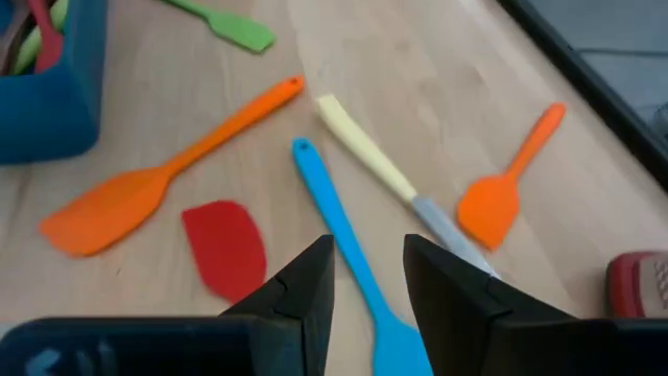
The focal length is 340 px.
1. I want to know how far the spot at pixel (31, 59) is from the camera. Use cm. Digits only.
24.5
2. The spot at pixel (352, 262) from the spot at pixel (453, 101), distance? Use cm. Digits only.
20.3
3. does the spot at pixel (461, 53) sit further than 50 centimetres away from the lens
No.
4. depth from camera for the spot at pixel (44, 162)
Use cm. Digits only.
21.1
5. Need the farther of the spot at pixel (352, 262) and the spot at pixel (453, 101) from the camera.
spot at pixel (453, 101)
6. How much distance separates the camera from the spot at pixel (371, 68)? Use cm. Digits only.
33.1
